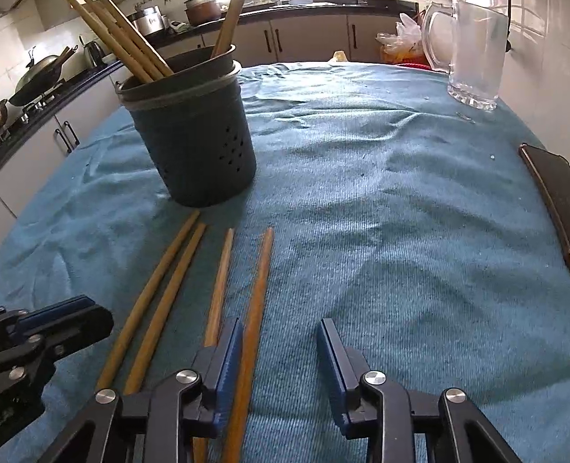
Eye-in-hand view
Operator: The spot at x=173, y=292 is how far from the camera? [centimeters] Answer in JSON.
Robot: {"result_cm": 14.7}
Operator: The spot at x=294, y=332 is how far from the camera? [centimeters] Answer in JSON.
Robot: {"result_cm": 12.7}
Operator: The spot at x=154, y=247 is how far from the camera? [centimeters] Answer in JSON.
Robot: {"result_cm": 17.7}
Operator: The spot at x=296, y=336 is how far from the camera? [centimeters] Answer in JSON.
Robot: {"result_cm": 12.6}
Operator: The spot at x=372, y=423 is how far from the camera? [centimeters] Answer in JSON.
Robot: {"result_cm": 6.1}
